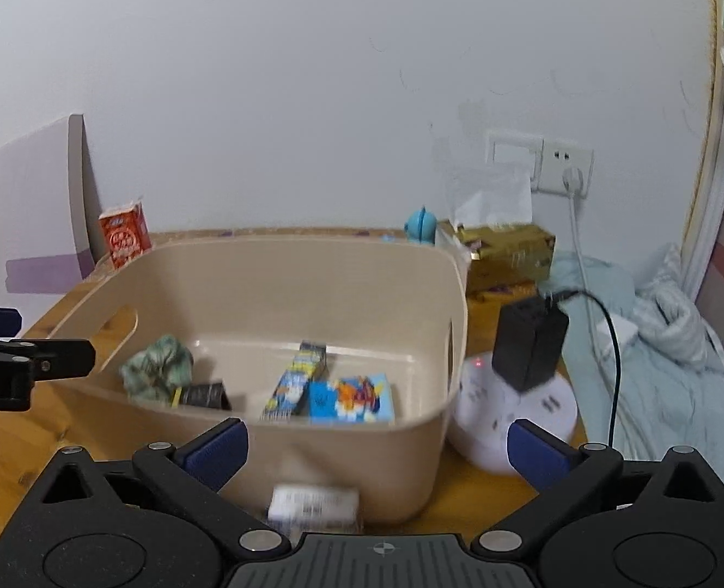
Input: For point x=441, y=498 and point x=147, y=177, which is farther from the camera? Format: JSON
Output: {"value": "point x=147, y=177"}
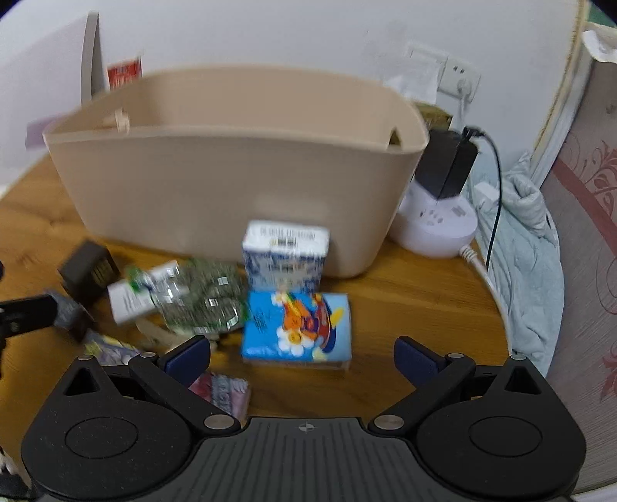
Input: For point x=204, y=180 and point x=443, y=328, which is farther from the camera? Format: JSON
Output: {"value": "point x=443, y=328"}
